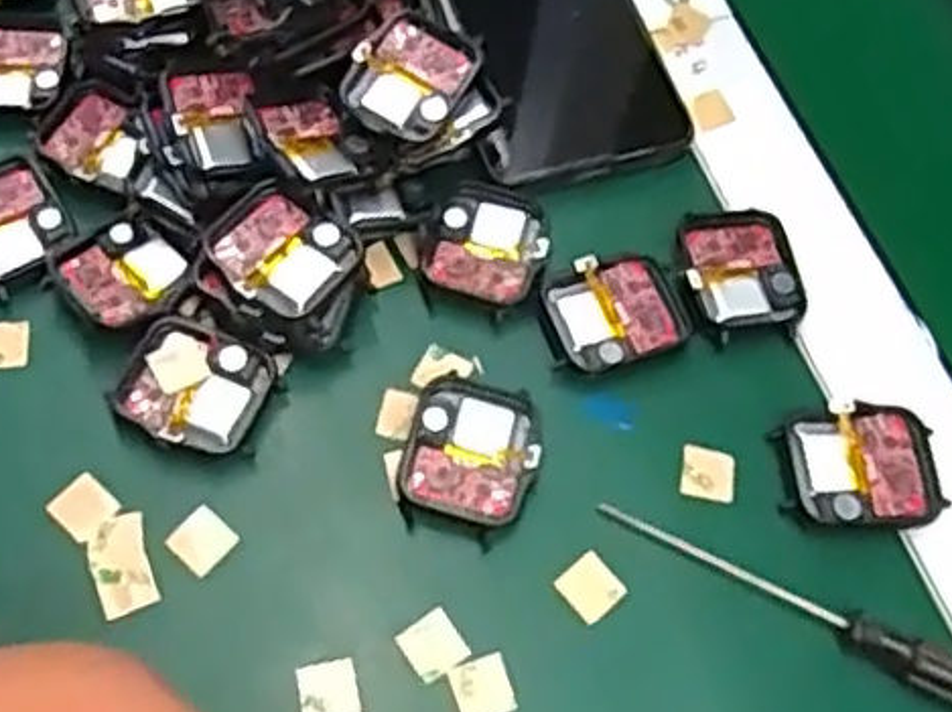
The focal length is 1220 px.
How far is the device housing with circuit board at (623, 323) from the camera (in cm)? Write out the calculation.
Endpoints: (548, 336), (671, 290)
Real span ≈ 4.2 cm
Span in the image = √((671 − 548)² + (336 − 290)²) = 131 px
Depth = focal length × real span ÷ span in the image = 1220 × 4.2 ÷ 131 = 39.1 cm
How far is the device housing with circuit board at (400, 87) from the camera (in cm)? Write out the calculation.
Endpoints: (433, 24), (373, 134)
Real span ≈ 4.2 cm
Span in the image = √((433 − 373)² + (134 − 24)²) = 125 px
Depth = focal length × real span ÷ span in the image = 1220 × 4.2 ÷ 125 = 41.0 cm
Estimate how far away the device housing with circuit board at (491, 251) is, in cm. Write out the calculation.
Endpoints: (416, 249), (550, 249)
Real span ≈ 4.4 cm
Span in the image = 550 − 416 = 134 px
Depth = focal length × real span ÷ span in the image = 1220 × 4.4 ÷ 134 = 40.1 cm
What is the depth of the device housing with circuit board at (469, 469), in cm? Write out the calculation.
Endpoints: (493, 387), (450, 527)
Real span ≈ 4.4 cm
Span in the image = √((493 − 450)² + (527 − 387)²) = 146 px
Depth = focal length × real span ÷ span in the image = 1220 × 4.4 ÷ 146 = 36.8 cm
